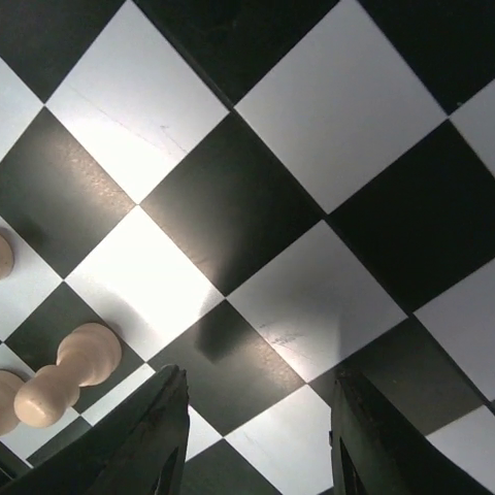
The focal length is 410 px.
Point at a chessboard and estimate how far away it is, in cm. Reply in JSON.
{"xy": [285, 191], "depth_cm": 9.2}
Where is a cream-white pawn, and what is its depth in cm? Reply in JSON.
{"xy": [90, 351], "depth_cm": 10.6}
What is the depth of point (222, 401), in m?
0.113
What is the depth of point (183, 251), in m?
0.100
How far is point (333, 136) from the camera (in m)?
0.087
